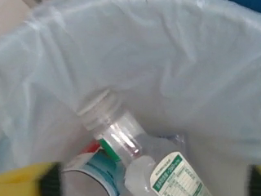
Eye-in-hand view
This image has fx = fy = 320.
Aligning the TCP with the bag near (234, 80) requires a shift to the right.
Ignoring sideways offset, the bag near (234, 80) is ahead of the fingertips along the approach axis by 14.9 centimeters.
